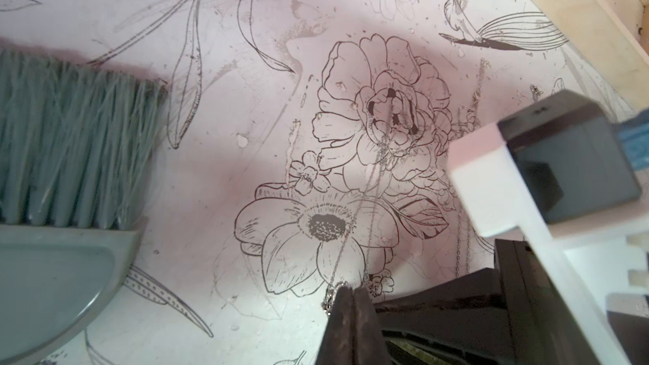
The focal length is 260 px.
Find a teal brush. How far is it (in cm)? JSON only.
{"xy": [75, 123], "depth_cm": 10.6}
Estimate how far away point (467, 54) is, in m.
0.213
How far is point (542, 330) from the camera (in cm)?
10.6
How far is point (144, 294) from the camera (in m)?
0.119
